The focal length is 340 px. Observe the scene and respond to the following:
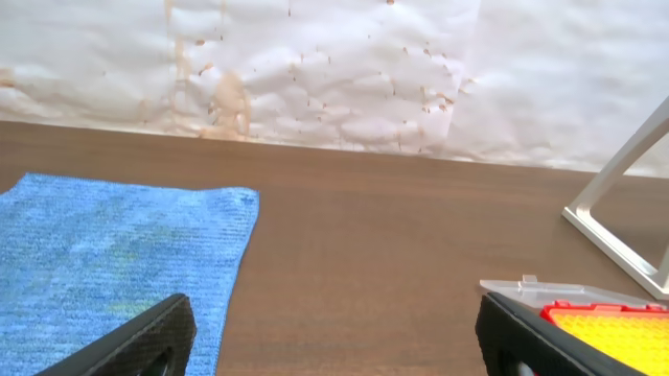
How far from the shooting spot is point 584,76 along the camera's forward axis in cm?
59.0

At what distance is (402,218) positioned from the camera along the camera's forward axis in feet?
1.469

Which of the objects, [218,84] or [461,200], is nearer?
[461,200]

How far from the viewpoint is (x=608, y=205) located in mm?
553

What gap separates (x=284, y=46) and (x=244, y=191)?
0.255 meters

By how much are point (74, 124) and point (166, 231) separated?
36.5cm

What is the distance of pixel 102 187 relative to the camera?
1.386 feet

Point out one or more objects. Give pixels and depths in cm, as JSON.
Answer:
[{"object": "stand leg", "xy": [597, 190], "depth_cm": 45.9}, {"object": "tip box", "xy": [600, 324], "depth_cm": 26.7}, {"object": "cloth", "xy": [105, 251], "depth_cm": 33.1}]

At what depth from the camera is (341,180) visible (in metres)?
0.521

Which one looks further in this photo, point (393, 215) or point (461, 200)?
point (461, 200)

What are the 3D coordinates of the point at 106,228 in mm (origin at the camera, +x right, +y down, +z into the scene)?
(-235, 42, 359)

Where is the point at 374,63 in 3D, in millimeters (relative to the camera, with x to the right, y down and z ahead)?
(79, -208, 557)

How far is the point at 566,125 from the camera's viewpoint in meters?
0.628

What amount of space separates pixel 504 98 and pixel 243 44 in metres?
0.457

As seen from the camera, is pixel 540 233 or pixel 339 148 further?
pixel 339 148

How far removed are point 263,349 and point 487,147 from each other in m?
0.554

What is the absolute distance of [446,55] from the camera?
1.830ft

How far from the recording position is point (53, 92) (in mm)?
547
